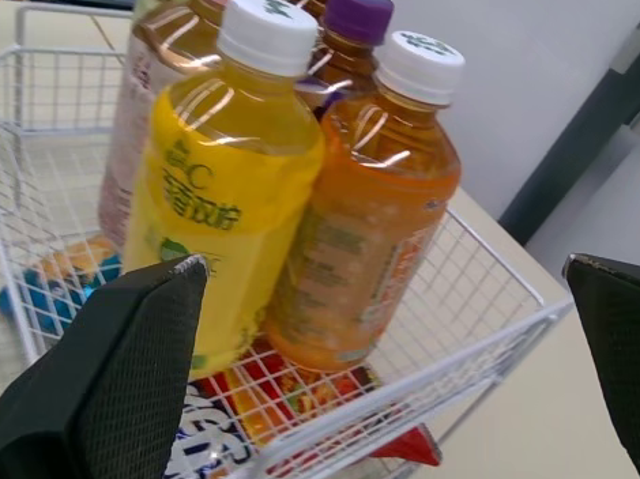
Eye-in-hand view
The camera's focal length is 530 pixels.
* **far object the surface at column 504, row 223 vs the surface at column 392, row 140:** surface at column 504, row 223
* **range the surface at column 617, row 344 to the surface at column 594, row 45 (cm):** 79.1
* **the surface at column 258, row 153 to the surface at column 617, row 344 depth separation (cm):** 9.4
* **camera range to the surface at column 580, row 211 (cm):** 80.0
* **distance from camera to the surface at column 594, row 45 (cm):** 73.1
